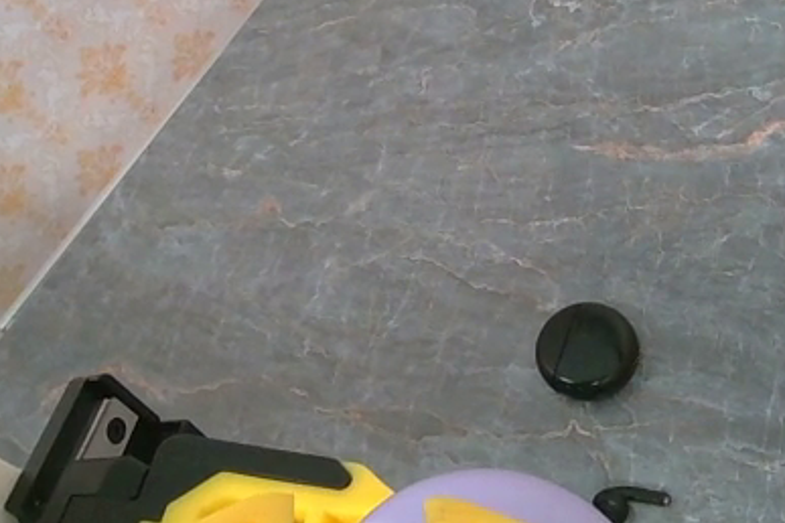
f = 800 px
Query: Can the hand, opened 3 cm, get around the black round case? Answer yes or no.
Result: No
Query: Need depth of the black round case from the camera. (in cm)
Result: The black round case appears at a camera distance of 37.9 cm.
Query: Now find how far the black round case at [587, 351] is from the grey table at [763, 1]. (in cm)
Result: The distance of the grey table from the black round case is about 24.0 cm.
